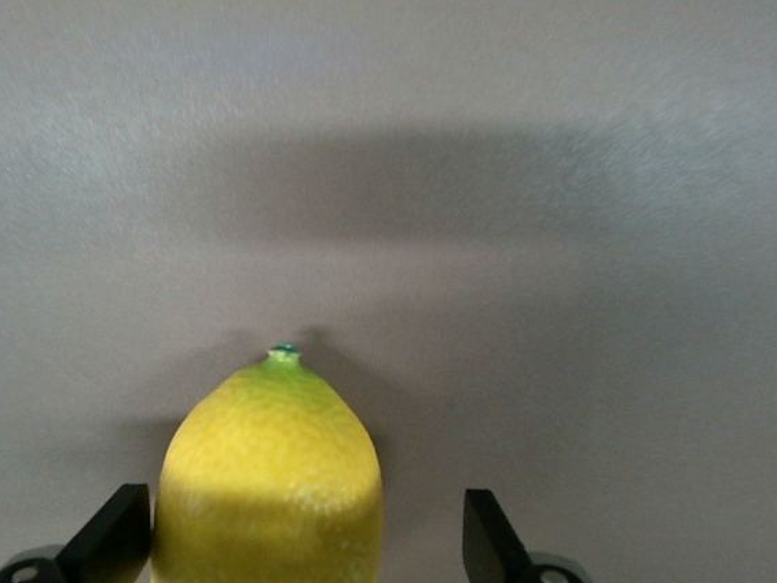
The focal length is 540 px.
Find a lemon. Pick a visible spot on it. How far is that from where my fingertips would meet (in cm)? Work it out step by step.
Where the fingertips would meet: pixel (307, 514), depth ≈ 16.4 cm
Lemon: pixel (268, 516), depth ≈ 12.3 cm
Ahead = object depth - fingertip depth = 12.3 - 16.4 = -4.1 cm
Right of the fingertips ≈ -0.6 cm
Down from the fingertips ≈ -1.5 cm
Straight-line distance = √(ahead² + right² + down²) = √((-4.1)² + (-0.6)² + (-1.5)²) = 4.4 cm
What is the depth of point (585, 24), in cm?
14.6
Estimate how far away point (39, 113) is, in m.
0.145
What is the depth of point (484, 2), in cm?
14.3
